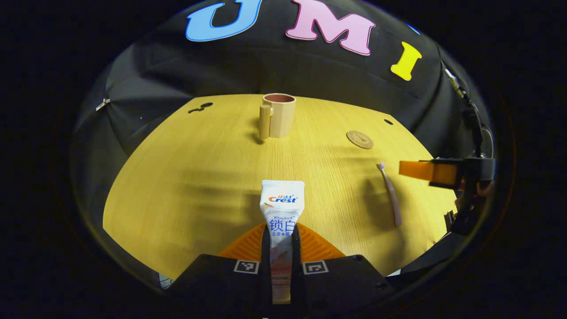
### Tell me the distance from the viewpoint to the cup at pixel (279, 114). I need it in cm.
28.5 cm

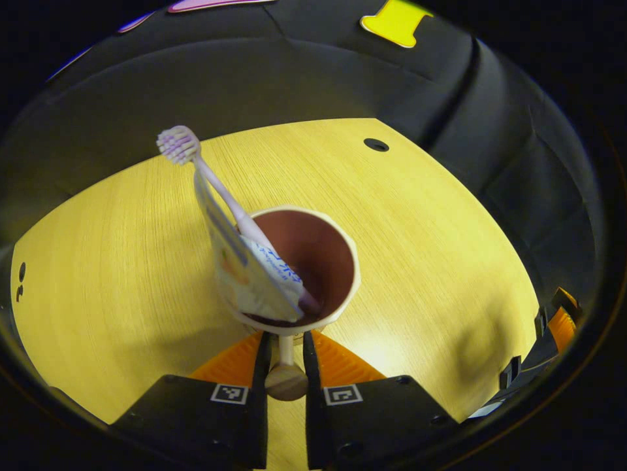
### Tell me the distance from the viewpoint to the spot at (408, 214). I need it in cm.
28.5 cm

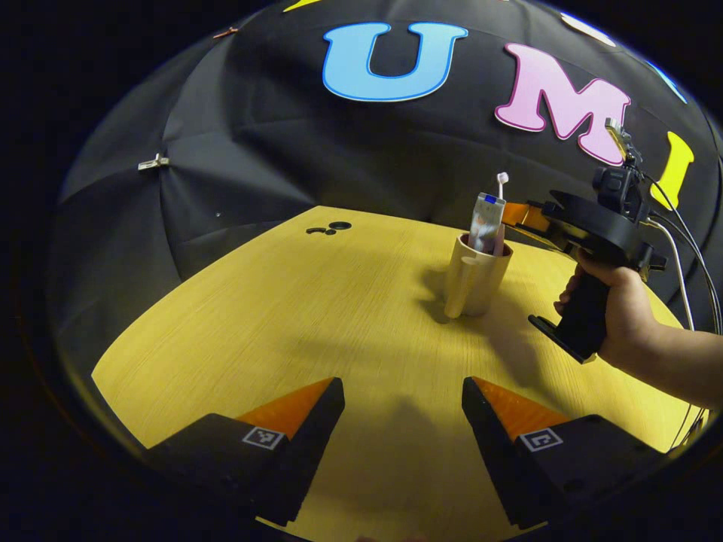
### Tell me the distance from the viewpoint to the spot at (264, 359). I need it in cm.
22.0 cm

